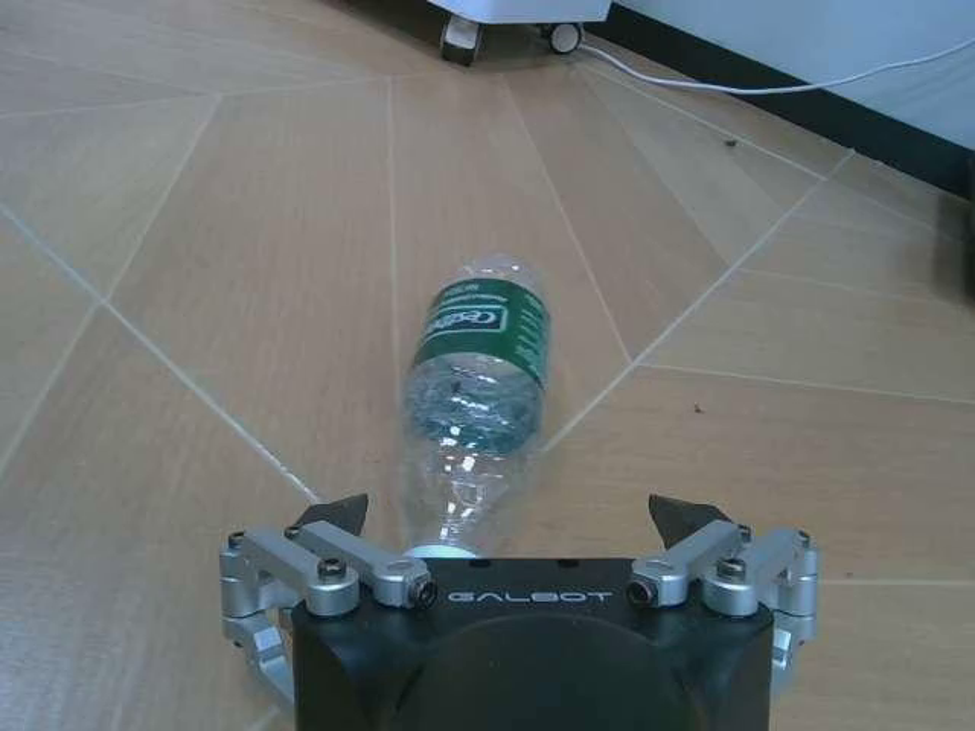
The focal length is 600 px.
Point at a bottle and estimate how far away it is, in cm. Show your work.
Position in the image: (476, 384)
Edge pixels: (403, 402), (542, 409)
Size in the image = √((542 - 403)² + (409 - 402)²) = 139 px
Actual size ≈ 5.6 cm
Depth = focal length × actual size / size in the image = 600 × 5.6 / 139 = 24.2 cm
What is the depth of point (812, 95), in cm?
92.5
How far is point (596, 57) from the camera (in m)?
0.955
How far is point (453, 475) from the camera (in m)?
0.215
